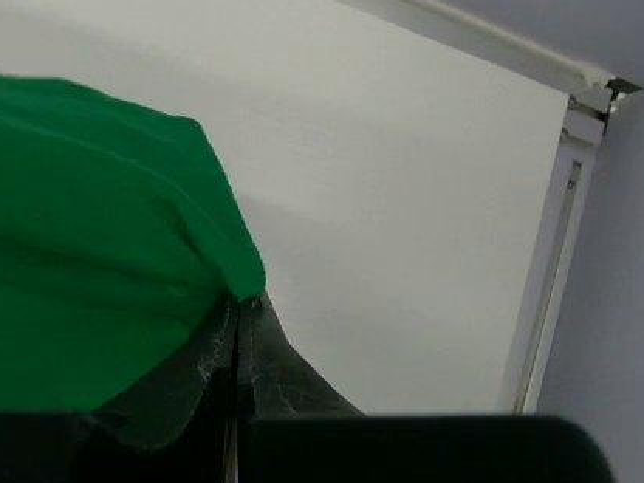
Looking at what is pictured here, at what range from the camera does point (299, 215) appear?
1.379ft

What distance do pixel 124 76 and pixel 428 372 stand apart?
0.29m

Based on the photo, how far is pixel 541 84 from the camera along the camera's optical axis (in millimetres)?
492

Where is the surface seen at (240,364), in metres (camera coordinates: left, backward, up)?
(0.013, -0.099, -0.020)

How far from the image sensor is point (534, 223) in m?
0.48

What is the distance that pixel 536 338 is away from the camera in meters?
0.49

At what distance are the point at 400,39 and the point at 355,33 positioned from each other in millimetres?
35

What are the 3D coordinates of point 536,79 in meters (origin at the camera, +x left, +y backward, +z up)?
(-0.169, -0.498, 0.129)

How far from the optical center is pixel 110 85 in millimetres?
388

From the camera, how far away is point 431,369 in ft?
1.44

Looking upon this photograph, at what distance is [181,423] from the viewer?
0.07 m

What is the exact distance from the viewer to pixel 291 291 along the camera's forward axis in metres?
0.41

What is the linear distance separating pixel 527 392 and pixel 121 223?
1.316ft

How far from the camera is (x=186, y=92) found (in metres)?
0.40

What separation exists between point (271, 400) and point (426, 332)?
1.211ft

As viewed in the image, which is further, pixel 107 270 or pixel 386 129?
pixel 386 129

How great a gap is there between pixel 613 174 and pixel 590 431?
0.673 ft

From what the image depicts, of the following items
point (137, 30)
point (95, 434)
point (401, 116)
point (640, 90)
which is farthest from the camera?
point (640, 90)

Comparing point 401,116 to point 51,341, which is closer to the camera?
point 51,341

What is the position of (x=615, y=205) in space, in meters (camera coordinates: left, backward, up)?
(-0.233, -0.509, 0.029)

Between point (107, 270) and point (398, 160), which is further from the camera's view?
point (398, 160)

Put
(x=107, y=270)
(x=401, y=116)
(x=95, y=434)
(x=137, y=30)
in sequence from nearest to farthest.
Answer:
(x=95, y=434), (x=107, y=270), (x=137, y=30), (x=401, y=116)

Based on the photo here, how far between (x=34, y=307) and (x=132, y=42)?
10.76 inches
